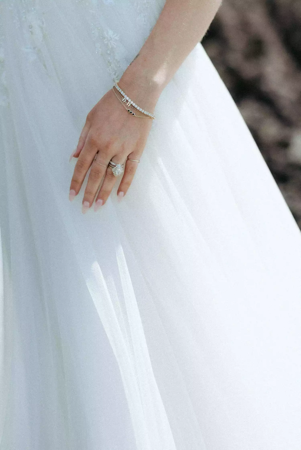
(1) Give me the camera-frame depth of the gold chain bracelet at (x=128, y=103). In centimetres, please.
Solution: About 73.8 cm.
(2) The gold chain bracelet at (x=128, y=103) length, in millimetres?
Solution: Roughly 63 mm.
